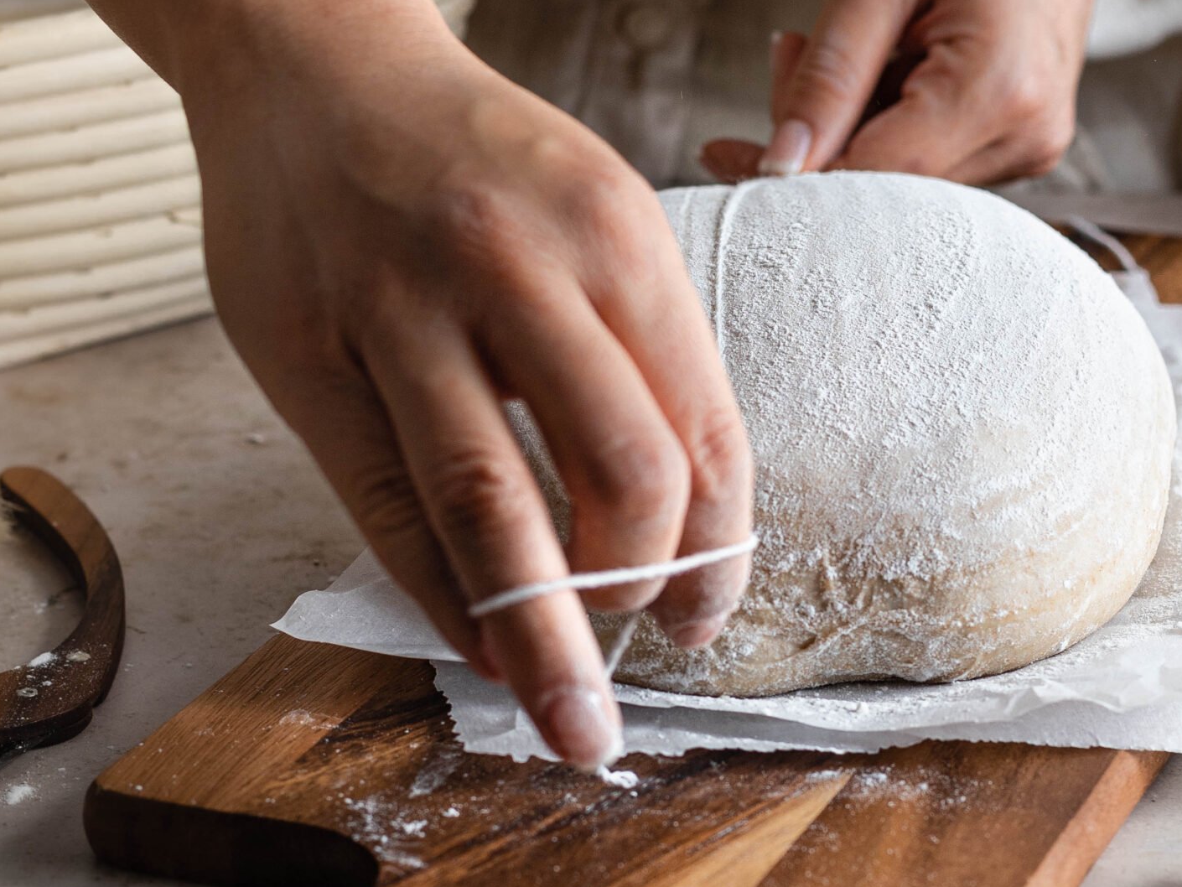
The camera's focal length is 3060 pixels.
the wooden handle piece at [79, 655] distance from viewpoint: 31.9 inches
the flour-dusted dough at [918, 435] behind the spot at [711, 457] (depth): 4.7 inches
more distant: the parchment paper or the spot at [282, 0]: the parchment paper
